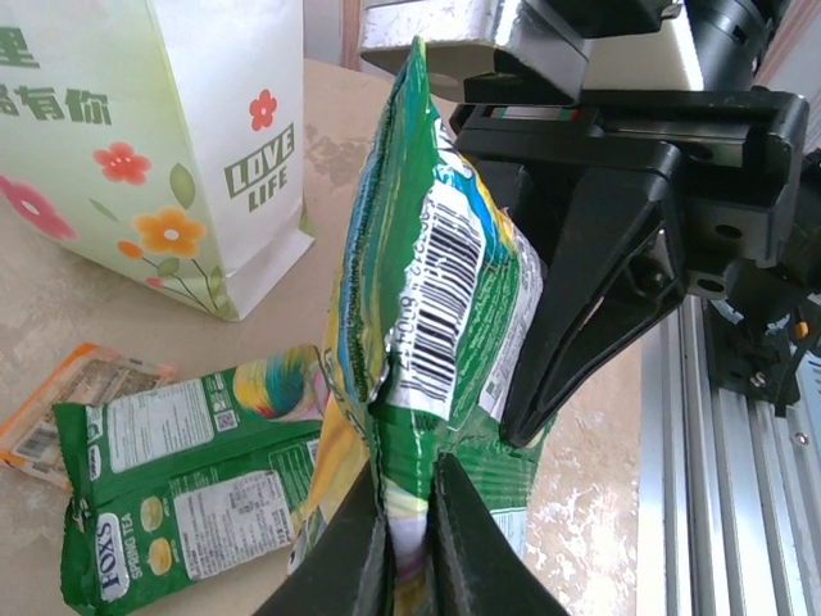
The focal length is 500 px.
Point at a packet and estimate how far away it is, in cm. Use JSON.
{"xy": [189, 474], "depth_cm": 29.3}
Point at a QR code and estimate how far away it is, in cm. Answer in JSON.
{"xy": [226, 420], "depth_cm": 31.4}
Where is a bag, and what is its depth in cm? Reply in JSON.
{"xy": [152, 112], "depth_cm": 26.2}
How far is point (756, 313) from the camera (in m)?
0.431
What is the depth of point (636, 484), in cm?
35.1
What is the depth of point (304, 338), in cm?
39.8
